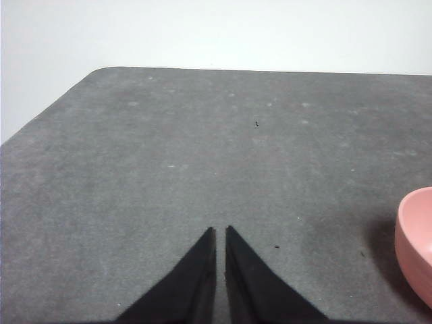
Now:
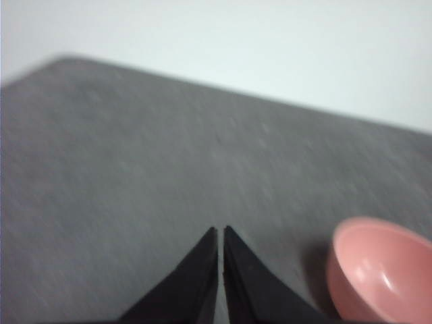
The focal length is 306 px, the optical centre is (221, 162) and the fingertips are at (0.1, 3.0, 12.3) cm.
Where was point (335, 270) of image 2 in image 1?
[403, 244]
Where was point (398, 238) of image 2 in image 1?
out of view
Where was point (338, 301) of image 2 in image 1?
[409, 275]
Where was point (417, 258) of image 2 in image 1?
out of view
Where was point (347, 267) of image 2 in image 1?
[417, 240]
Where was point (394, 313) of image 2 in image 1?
out of view
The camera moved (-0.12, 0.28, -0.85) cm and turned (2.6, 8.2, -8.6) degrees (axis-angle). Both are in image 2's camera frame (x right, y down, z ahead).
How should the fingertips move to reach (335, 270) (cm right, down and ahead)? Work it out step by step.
In image 1: (403, 244)
Lens distortion: small
Without the rotation = (403, 244) rotated by (-2.6, -8.2, 8.6) degrees = (336, 275)
Shift in y = 275 - 270 = 5 px, too small to triangulate
Estimated depth ≈ 23.3 cm
Right of the camera = (x - centre x) · depth / focal length = (335 - 221) · 23.3 / 306 = 8.7 cm
Down from the camera = (y - centre y) · depth / focal length = (270 - 162) · 23.3 / 306 = 8.2 cm
From the fingertips = (right, down, depth) - fingertips = (8.7, 8.2, 23.3) - (0.1, 3.0, 12.3) = (8.6, 5.2, 11.0) cm
Between the fingers? no
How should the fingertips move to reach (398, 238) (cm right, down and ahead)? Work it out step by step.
In image 1: out of view, so can't triangulate
Estimated depth ≈ 29.0 cm
Right of the camera = (x - centre x) · depth / focal length = (398 - 221) · 29.0 / 306 = 16.8 cm
Down from the camera = (y - centre y) · depth / focal length = (238 - 162) · 29.0 / 306 = 7.2 cm
From the fingertips = (right, down, depth) - fingertips = (16.8, 7.2, 29.0) - (0.1, 3.0, 12.3) = (16.7, 4.2, 16.7) cm
Between the fingers? no
